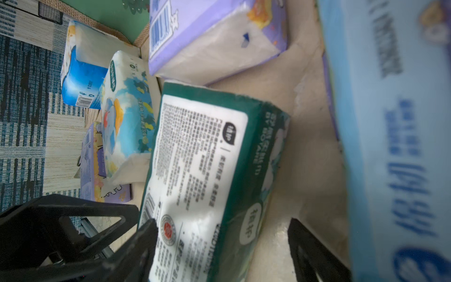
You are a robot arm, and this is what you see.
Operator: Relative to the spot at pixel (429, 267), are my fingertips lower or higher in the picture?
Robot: higher
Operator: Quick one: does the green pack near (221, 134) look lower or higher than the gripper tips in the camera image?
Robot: higher
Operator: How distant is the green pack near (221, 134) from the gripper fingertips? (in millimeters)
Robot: 56 mm
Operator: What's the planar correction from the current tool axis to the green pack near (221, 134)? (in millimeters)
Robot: left by 1 mm; up by 55 mm
